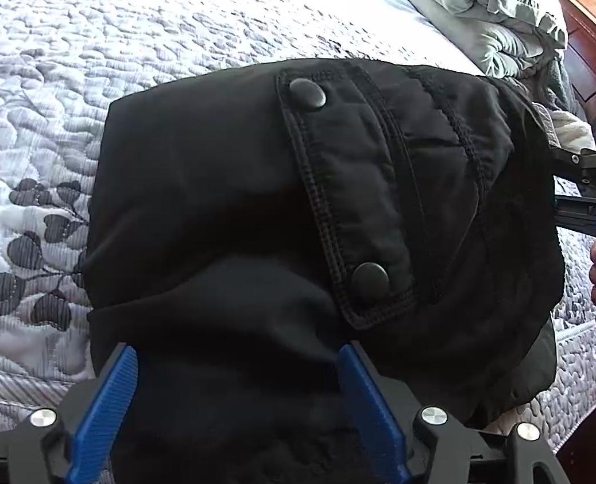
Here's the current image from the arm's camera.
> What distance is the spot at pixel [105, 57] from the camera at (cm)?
roughly 23.1 cm
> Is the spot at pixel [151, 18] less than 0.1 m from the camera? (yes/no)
no
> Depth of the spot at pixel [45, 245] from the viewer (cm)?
roughly 14.2 cm
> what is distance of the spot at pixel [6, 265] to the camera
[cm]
roughly 12.8 cm
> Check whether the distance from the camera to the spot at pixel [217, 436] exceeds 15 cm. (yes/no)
no
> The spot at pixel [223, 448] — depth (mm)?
roughly 110 mm
